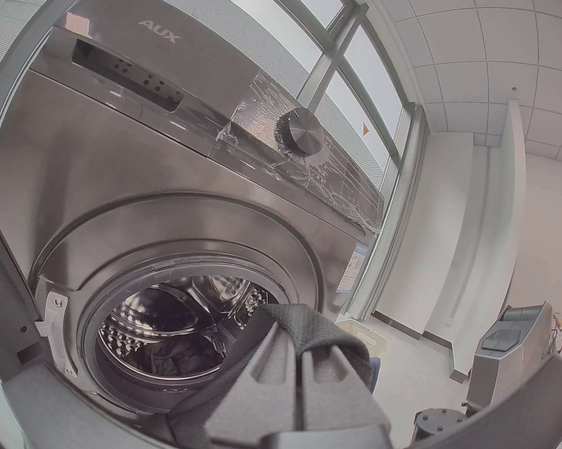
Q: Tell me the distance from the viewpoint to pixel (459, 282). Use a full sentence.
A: Pixel (459, 282) sits 156.5 cm from the camera.
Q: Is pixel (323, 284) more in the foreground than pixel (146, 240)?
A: Nope.
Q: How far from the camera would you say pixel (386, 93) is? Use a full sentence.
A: The distance between the camera and pixel (386, 93) comes out to 157.7 cm.
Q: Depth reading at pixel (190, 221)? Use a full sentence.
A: The image puts pixel (190, 221) at a depth of 17.7 cm.
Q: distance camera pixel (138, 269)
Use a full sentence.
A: Measured from the camera, pixel (138, 269) is 15.3 cm away.
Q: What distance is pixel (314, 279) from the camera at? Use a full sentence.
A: In camera coordinates, pixel (314, 279) has a depth of 31.5 cm.
